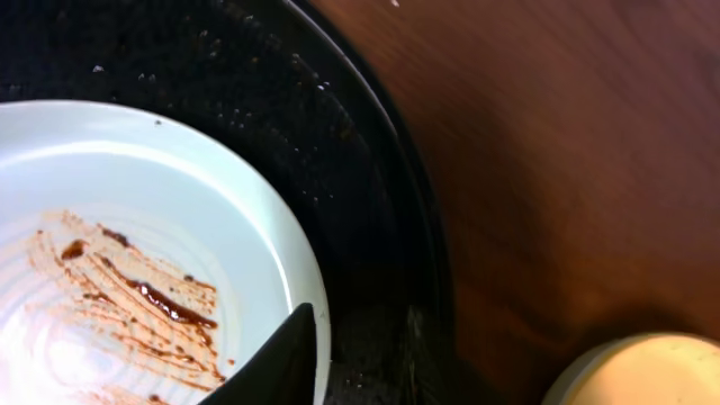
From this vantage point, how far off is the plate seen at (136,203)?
about 148 millimeters

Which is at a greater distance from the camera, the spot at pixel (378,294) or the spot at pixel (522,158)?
the spot at pixel (522,158)

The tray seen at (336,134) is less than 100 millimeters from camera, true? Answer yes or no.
no

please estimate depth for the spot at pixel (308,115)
about 183 millimeters

